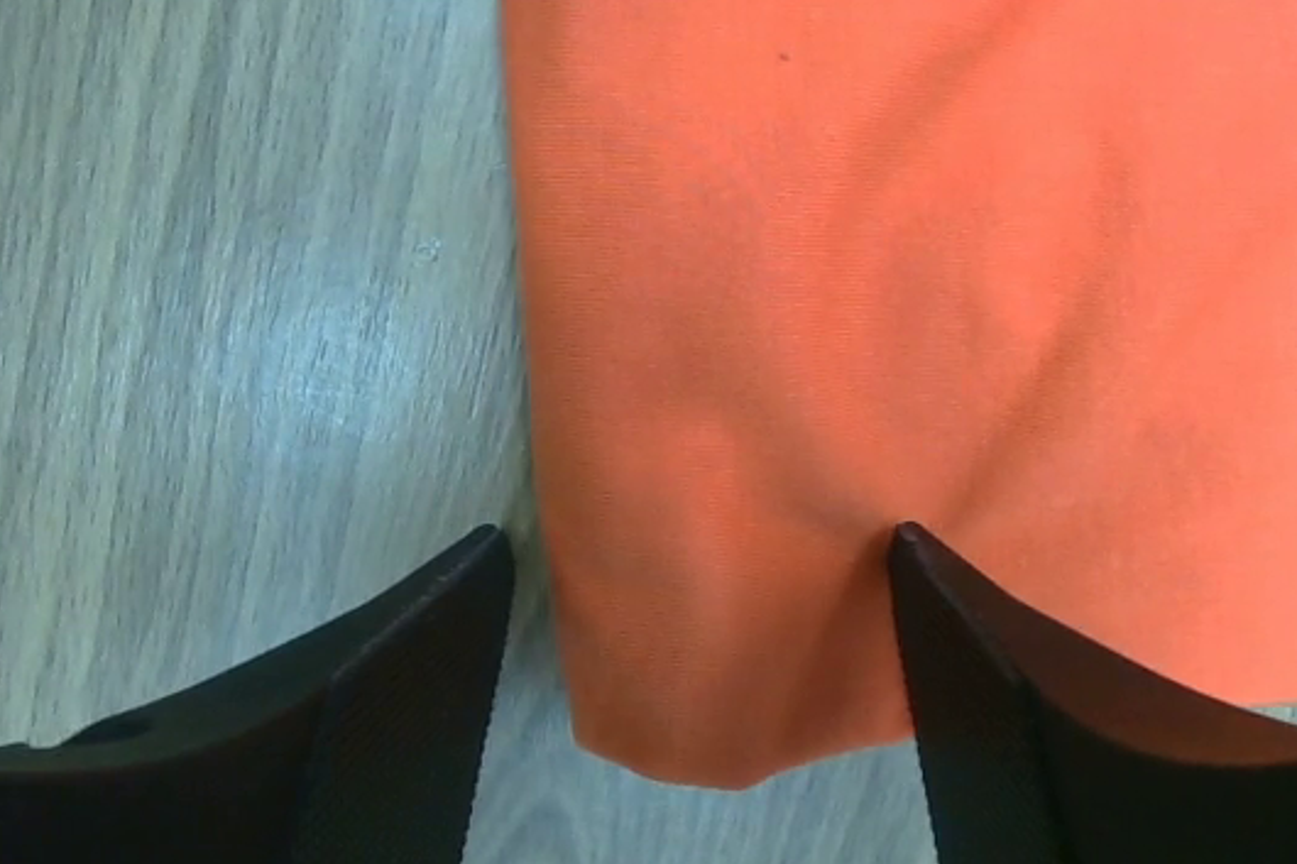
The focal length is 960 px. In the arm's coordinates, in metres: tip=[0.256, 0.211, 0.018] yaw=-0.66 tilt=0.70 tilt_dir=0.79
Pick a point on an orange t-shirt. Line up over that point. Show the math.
Orange t-shirt: pixel (1024, 192)
Going straight down, the gripper lands at: (694, 545)
Gap right in the picture ≈ 0.048 m
Gap up in the picture ≈ 0.052 m
Picture right, in the arm's axes = (cos(yaw), sin(yaw)) = (cos(-0.66), sin(-0.66)) = (0.790, -0.613)
Picture up, in the arm's axes = (-sin(yaw), cos(yaw)) = (0.613, 0.790)
Move = gap right × picture right + gap up × picture up = 0.048 × (0.790, -0.613) + 0.052 × (0.613, 0.790) = (0.070, 0.012) m
New position = tip + move = (0.256, 0.211) + (0.070, 0.012) = (0.326, 0.223) m
Distance to move = √(0.070² + 0.012²) = 0.071 m
Lined up to begin with (within 0.02 m)? 0.071 ≥ 0.02, so no
